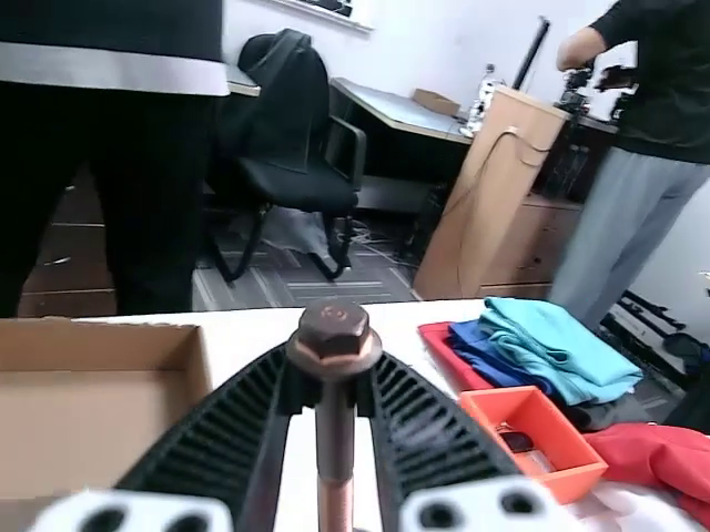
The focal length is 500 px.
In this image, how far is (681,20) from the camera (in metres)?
1.27

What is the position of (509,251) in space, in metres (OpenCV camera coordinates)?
(0.591, -0.056, 1.925)

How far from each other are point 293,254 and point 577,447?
5.693 feet

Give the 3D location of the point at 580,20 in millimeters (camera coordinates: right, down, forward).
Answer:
(1147, -1252, 2564)

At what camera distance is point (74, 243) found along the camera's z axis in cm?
112.7

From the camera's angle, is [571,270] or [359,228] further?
[359,228]

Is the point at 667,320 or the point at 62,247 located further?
the point at 667,320

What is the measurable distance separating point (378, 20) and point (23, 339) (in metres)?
2.03

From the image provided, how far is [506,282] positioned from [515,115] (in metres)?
0.65

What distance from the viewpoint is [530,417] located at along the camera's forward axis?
514 millimetres

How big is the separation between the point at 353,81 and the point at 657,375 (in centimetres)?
189.3

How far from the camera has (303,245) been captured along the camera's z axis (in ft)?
7.04

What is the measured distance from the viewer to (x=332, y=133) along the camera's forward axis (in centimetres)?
206.9

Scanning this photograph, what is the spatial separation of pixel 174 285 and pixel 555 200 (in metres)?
1.52

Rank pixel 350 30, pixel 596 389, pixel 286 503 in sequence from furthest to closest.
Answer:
pixel 350 30 → pixel 596 389 → pixel 286 503

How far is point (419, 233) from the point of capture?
2.43 m

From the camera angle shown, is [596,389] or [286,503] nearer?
[286,503]

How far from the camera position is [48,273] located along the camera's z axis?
1134 mm

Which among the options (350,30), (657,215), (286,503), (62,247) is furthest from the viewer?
(350,30)

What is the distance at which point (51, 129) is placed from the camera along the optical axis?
0.67m

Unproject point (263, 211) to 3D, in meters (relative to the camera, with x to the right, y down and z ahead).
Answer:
(-0.320, -0.189, 1.731)

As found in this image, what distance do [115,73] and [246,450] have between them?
65.5cm

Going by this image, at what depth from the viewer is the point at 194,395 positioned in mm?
403
